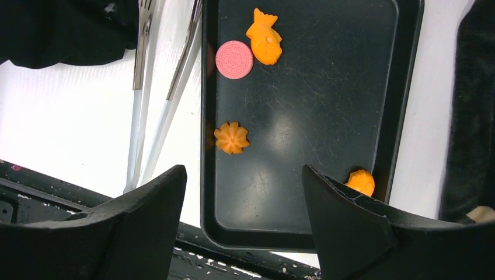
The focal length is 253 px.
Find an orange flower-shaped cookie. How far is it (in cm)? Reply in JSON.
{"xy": [231, 138], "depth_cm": 31.8}
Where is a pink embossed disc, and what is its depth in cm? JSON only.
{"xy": [234, 60], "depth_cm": 30.2}
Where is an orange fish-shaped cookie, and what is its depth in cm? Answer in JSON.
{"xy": [265, 44], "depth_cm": 28.7}
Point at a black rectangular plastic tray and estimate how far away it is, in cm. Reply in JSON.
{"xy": [315, 105], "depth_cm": 31.8}
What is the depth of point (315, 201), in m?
0.120
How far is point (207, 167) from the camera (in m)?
0.321
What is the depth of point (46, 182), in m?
0.351
